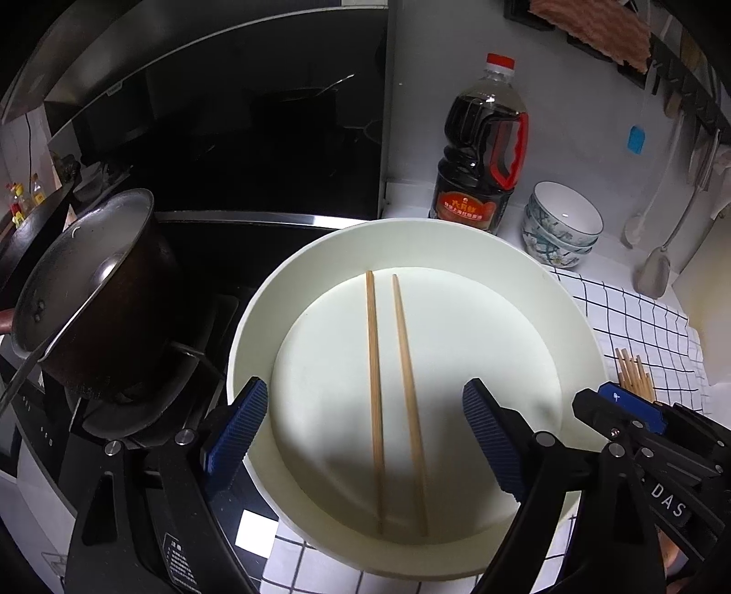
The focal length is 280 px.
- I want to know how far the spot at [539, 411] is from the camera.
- The depth is 0.203 meters.
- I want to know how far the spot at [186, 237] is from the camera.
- The depth is 0.383 meters.
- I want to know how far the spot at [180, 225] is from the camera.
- The depth is 0.403 meters.
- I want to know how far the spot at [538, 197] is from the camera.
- The depth is 0.301 meters.
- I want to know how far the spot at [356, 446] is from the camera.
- The depth is 0.188 meters.
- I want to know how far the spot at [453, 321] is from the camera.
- The depth is 0.261 meters.
